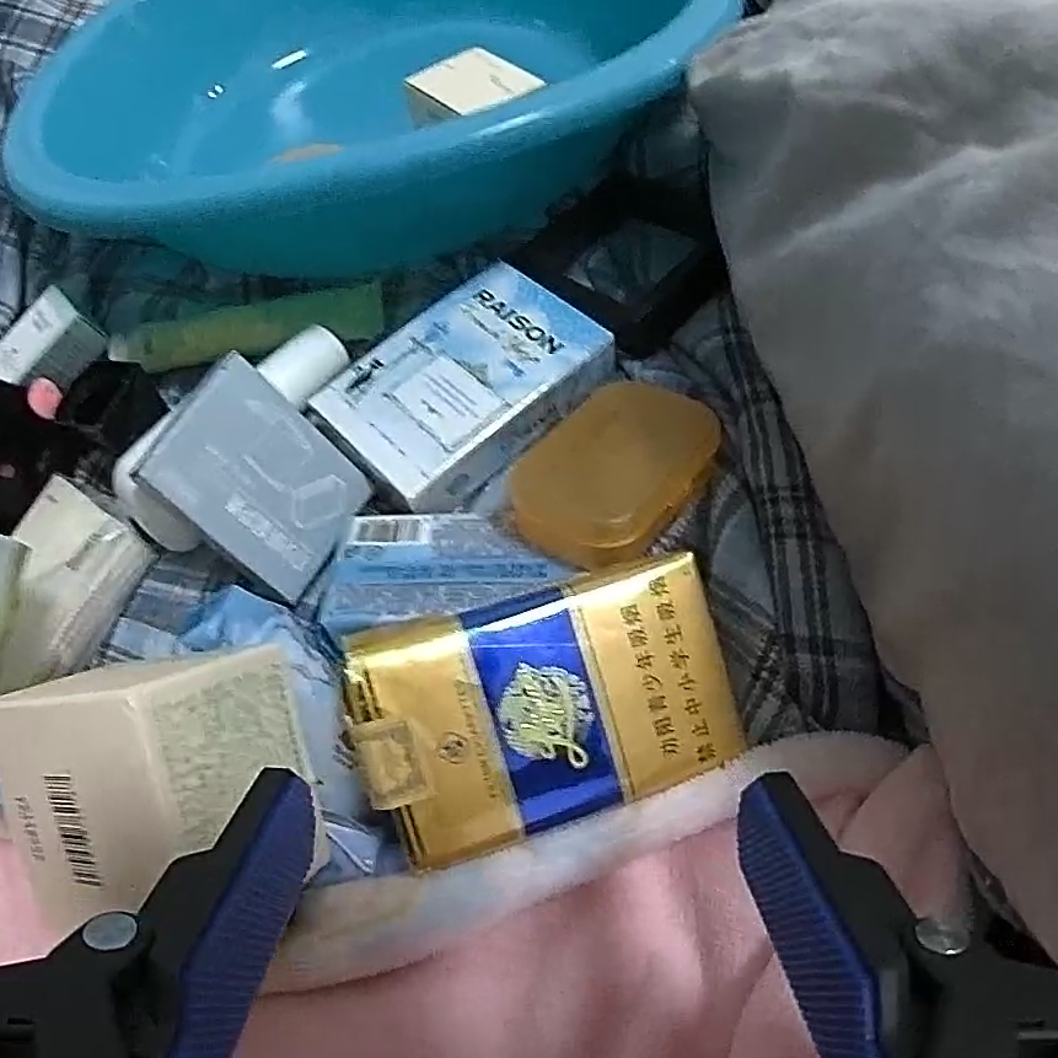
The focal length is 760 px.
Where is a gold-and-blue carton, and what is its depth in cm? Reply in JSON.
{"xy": [511, 720], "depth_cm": 16.5}
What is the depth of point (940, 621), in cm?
12.5
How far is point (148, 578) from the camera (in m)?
0.234
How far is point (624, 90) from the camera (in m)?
0.198
